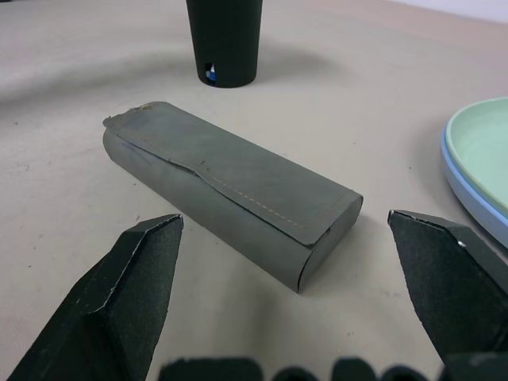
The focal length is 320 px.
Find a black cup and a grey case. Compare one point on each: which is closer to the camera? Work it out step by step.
Black cup: pixel (225, 25), depth: about 25.2 cm
Grey case: pixel (282, 214), depth: about 13.5 cm
Comparison: 13.5 < 25.2
Closer to the camera: grey case
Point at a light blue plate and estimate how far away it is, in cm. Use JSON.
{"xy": [494, 222], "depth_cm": 14.5}
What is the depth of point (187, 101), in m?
0.28
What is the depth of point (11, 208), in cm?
18.2
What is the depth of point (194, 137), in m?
0.18
